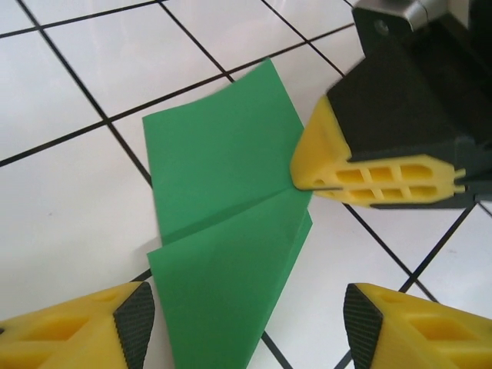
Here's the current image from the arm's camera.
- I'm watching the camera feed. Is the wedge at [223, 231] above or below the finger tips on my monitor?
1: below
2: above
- 2
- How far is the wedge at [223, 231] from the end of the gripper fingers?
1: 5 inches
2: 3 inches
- 2
